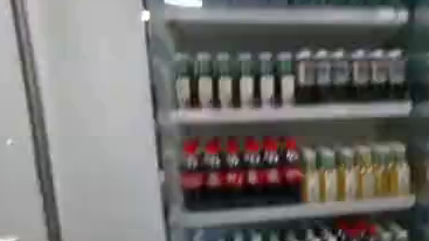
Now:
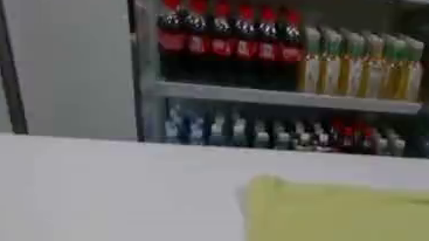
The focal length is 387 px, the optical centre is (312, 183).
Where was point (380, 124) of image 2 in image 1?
[382, 220]
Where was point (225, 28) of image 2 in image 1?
[235, 162]
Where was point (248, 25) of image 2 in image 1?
[254, 156]
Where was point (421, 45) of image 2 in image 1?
[403, 147]
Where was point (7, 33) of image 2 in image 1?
[53, 192]
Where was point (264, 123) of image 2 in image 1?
[278, 235]
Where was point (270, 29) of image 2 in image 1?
[273, 157]
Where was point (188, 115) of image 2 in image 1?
[210, 239]
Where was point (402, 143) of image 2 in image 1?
[405, 233]
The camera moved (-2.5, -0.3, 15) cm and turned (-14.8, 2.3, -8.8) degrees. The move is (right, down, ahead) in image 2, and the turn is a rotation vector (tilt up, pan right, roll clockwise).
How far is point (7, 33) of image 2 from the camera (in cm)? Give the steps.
In image 1: (53, 192)
Lens distortion: small
Corrected for the turn = (53, 192) rotated by (14.8, -2.3, 8.8) degrees = (28, 45)
Disparity in x = 28 - 7 = 21 px
Pixels from centre = 28 - 312 = -284 px
Depth = (focal length * move right - pixels from centre * move ahead) / disparity = (387 * (-2.5) - (-284) * 15) / 21 = (-967.5 - (-4260)) / 21 = 3292.5 / 21 = 156.8 cm
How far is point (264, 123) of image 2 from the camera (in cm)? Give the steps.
In image 1: (278, 235)
Lens distortion: small
Corrected for the turn = (278, 235) rotated by (14.8, -2.3, 8.8) degrees = (262, 128)
Disparity in y = 128 - 123 = 5 px, too small to triangulate
Depth by eye ≈ 140.7 cm
